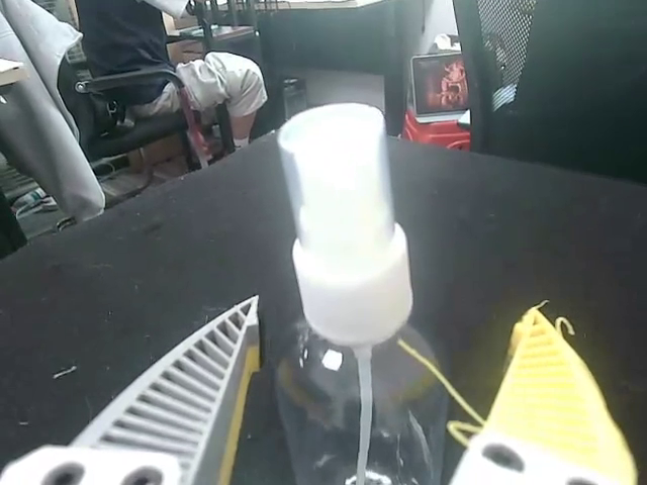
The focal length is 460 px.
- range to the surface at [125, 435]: 81 millimetres
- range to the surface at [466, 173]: 392 millimetres
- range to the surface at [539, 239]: 299 millimetres
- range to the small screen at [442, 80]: 1531 millimetres
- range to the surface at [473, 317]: 246 millimetres
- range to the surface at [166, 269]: 314 millimetres
